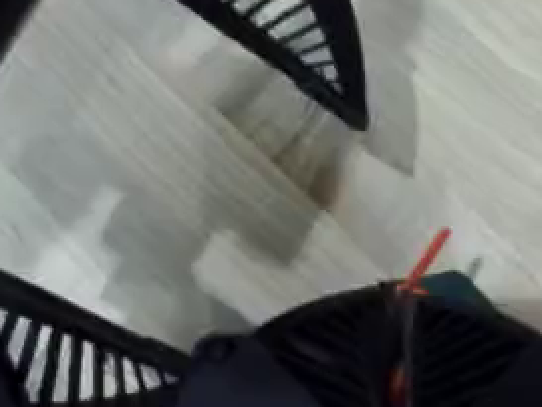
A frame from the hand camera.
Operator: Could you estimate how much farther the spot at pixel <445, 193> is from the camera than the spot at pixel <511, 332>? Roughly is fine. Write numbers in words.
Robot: Fifteen centimetres
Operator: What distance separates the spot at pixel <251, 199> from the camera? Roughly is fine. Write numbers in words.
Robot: Thirty-four centimetres
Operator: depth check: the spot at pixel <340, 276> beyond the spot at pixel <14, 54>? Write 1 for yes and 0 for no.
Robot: 0
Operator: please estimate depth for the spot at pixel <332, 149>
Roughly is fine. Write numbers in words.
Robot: Thirty-three centimetres
